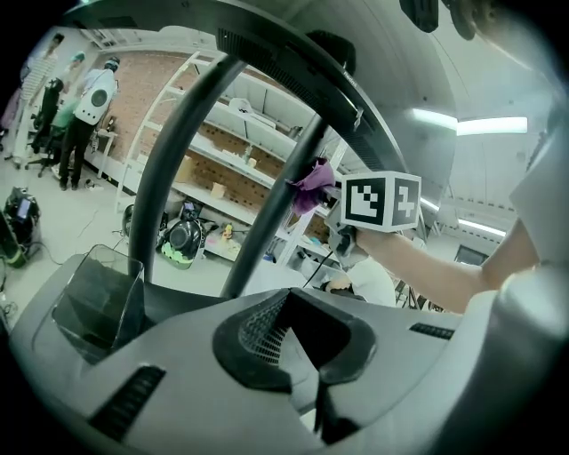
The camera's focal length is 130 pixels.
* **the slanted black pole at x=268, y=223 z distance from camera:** 25.2cm
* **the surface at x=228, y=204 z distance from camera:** 132.0cm
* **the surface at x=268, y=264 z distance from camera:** 121.8cm
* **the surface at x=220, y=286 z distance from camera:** 104.7cm
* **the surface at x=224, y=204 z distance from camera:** 122.2cm
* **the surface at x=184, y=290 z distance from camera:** 79.0cm
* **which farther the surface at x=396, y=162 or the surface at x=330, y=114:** The surface at x=396, y=162
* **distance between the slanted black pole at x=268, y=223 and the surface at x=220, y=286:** 110.9cm
